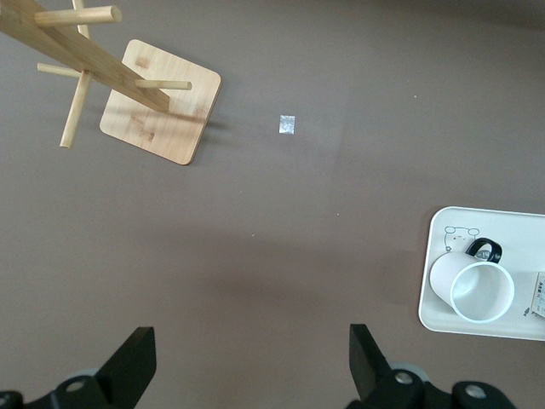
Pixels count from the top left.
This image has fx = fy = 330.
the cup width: 3.8 in
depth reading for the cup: 22.0 in
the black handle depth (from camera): 21.5 in
